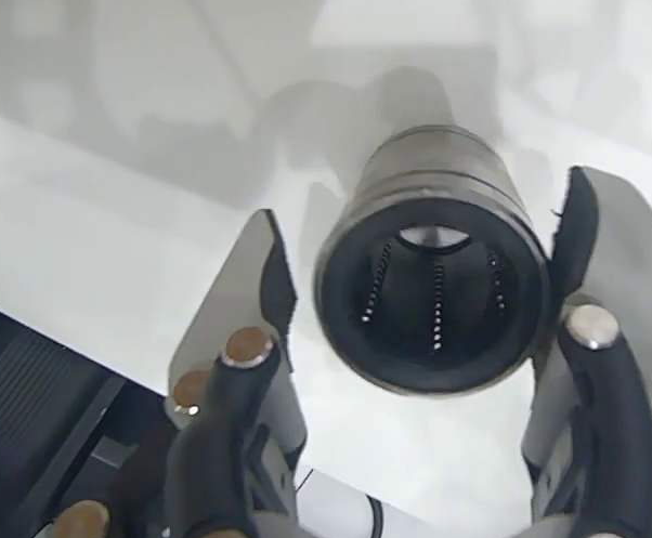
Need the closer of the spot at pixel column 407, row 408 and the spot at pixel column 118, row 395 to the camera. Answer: The closer one is the spot at pixel column 407, row 408.
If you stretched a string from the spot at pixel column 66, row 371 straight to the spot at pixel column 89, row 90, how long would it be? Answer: It comes to 51.6 centimeters.
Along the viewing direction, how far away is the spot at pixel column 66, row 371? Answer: It's roughly 62.4 centimeters from the lens.
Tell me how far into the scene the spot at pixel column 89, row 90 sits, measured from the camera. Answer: I'd estimate 17.7 centimeters.
